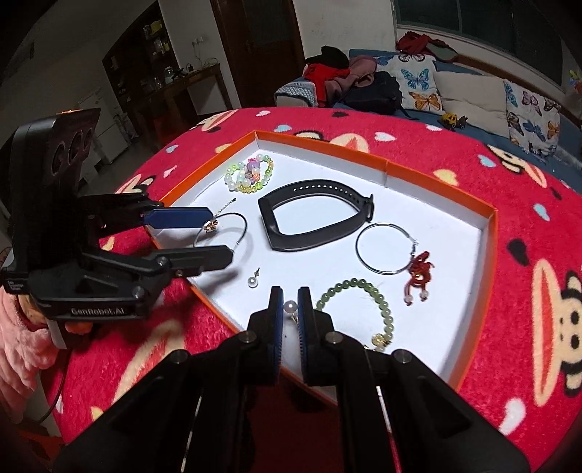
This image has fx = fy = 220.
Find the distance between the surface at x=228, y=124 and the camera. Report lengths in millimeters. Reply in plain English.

The surface at x=228, y=124 sits 417mm from the camera.

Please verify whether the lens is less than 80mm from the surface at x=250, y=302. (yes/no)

no

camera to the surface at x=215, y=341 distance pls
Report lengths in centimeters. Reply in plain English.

The surface at x=215, y=341 has a depth from the camera of 14.2cm.

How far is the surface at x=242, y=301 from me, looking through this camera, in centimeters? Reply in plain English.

The distance from the camera to the surface at x=242, y=301 is 15.9cm.

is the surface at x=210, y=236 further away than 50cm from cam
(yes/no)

no

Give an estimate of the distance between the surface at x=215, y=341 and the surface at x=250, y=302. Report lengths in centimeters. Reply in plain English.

The surface at x=215, y=341 and the surface at x=250, y=302 are 4.0cm apart.

